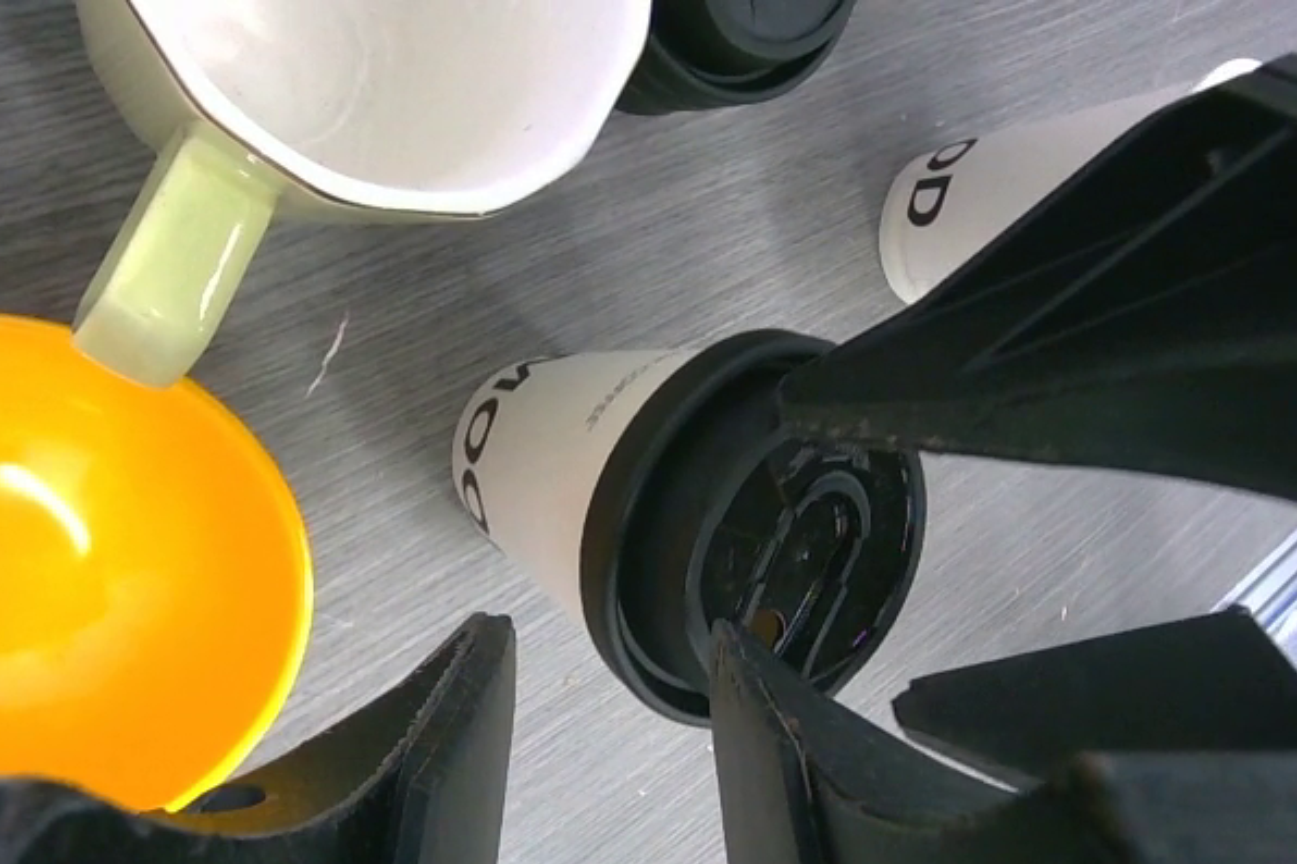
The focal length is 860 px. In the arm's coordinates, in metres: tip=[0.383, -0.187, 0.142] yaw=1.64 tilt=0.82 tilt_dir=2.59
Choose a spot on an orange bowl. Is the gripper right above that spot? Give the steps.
Orange bowl: pixel (120, 564)
Going straight down, the gripper lands at: (388, 503)
Error right in the image ≈ -0.070 m
Error up in the image ≈ -0.002 m
Image right, in the arm's axes = (cos(yaw), sin(yaw)) = (cos(1.64), sin(1.64)) = (-0.069, 0.998)
Image up, in the arm's axes = (-sin(yaw), cos(yaw)) = (-0.998, -0.069)
Move = error right × image right + error up × image up = -0.070 × (-0.069, 0.998) + (-0.002) × (-0.998, -0.069) = (0.007, -0.070) m
New position = tip + move = (0.383, -0.187) + (0.007, -0.070) = (0.390, -0.257) m
Distance to move = √(0.007² + (-0.070)²) = 0.070 m
Lined up (within 0.02 m)? 0.070 ≥ 0.02, so no
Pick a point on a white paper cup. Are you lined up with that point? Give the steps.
White paper cup: pixel (967, 190)
Going straight down, the gripper lands at: (388, 503)
Error right in the image ≈ 0.197 m
Error up in the image ≈ 0.098 m
Image right, in the arm's axes = (cos(yaw), sin(yaw)) = (cos(1.64), sin(1.64)) = (-0.069, 0.998)
Image up, in the arm's axes = (-sin(yaw), cos(yaw)) = (-0.998, -0.069)
Move = error right × image right + error up × image up = 0.197 × (-0.069, 0.998) + 0.098 × (-0.998, -0.069) = (-0.111, 0.190) m
New position = tip + move = (0.383, -0.187) + (-0.111, 0.190) = (0.272, 0.003) m
Distance to move = √((-0.111)² + 0.190²) = 0.220 m
Lined up (within 0.02 m)? 0.220 ≥ 0.02, so no
